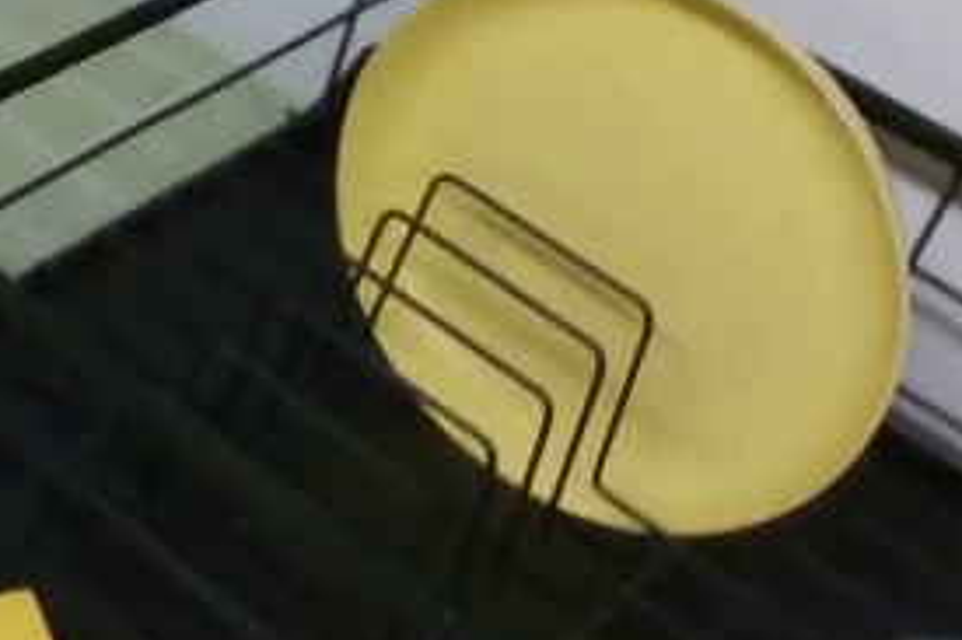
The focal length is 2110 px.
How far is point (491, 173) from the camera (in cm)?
66.1
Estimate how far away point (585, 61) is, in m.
0.633
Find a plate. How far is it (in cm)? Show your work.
Position in the image: (631, 232)
Edge pixels: (378, 47), (870, 440)
Size in pixels = √((870 - 378)² + (440 - 47)²) = 630 px
Real size ≈ 18.5 cm
Distance = focal length × real size / size in pixels = 2110 × 18.5 / 630 = 62.0 cm
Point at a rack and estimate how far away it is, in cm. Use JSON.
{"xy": [92, 428], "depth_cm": 64.0}
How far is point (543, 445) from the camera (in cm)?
65.4
